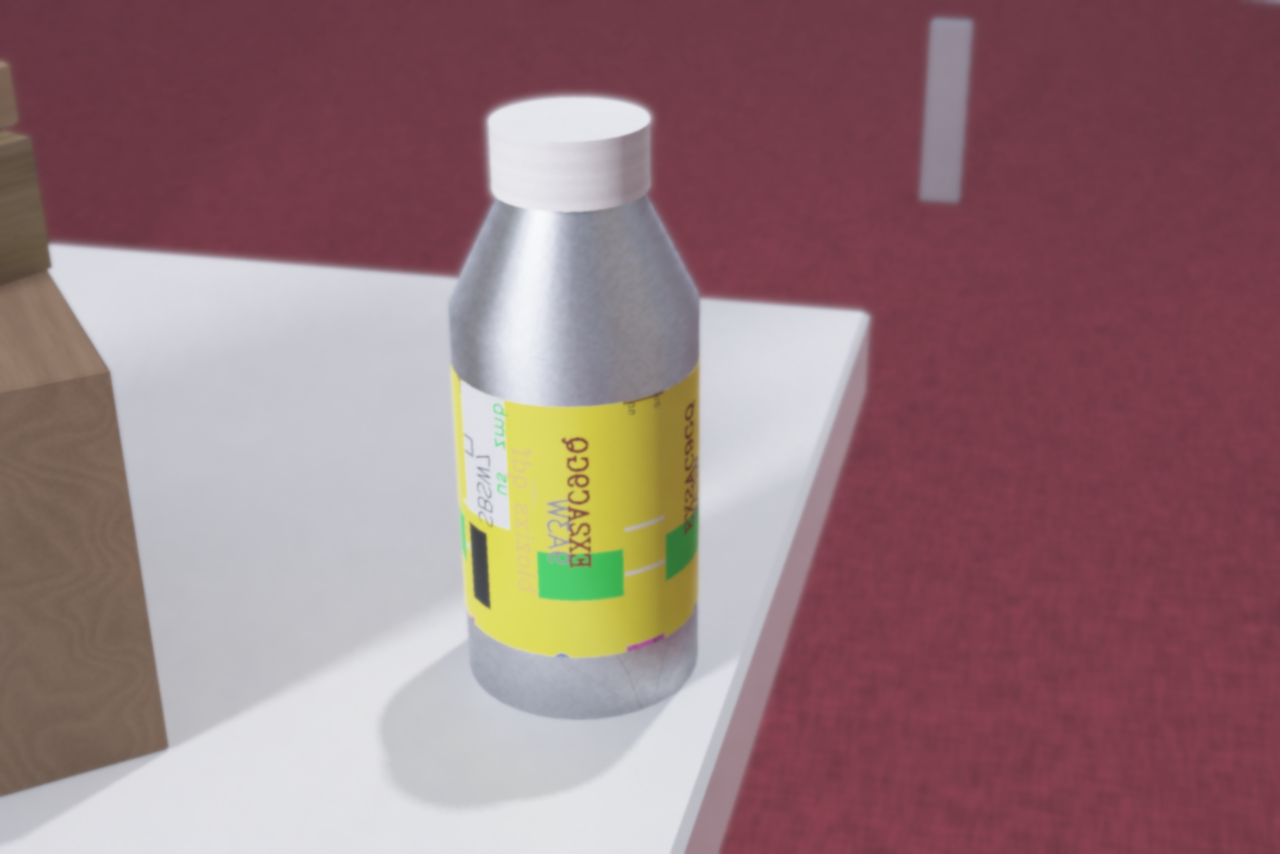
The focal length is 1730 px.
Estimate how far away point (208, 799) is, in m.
0.327
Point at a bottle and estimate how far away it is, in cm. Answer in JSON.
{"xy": [577, 420], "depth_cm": 32.0}
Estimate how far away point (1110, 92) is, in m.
3.701
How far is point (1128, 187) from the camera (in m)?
3.114
